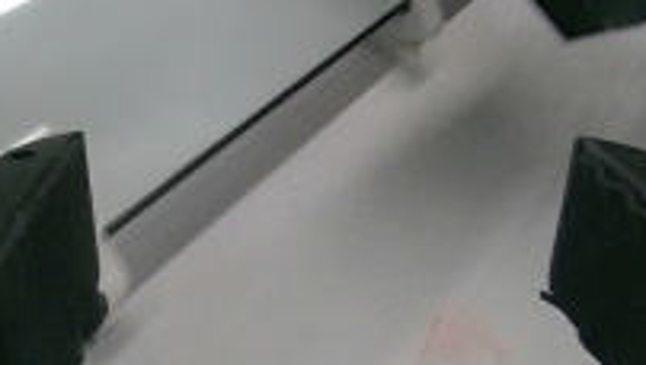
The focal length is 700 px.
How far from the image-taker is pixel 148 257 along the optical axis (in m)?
0.206

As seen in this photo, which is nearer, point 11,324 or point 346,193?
point 11,324

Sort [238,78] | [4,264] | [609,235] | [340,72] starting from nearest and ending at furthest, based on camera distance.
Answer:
[4,264] < [609,235] < [238,78] < [340,72]

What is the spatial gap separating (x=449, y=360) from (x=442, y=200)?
0.065 m

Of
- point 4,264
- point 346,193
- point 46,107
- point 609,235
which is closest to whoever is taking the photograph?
point 4,264

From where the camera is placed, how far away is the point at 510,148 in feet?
0.935

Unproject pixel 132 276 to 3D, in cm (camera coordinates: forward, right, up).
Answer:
(20.0, -5.6, -2.8)

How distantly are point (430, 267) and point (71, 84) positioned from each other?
0.129 m

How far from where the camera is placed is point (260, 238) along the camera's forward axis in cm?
22.2

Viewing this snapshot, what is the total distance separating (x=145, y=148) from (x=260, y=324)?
6.2 centimetres

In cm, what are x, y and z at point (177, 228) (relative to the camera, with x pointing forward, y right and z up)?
(21.6, -4.6, -1.5)

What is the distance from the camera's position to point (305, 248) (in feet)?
0.738

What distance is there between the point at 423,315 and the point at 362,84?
10.3 centimetres

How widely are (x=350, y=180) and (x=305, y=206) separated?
0.022 m

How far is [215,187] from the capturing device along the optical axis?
9.07 inches

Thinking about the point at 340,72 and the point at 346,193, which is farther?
the point at 340,72

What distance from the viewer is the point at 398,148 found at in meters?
0.266

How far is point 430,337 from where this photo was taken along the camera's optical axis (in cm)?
21.6

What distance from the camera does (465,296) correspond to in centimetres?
23.1

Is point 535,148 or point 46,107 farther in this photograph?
point 535,148

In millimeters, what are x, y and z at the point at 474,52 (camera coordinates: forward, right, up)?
(318, 67, 56)

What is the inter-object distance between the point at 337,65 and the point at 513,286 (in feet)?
0.367

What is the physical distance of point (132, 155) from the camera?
0.180 m
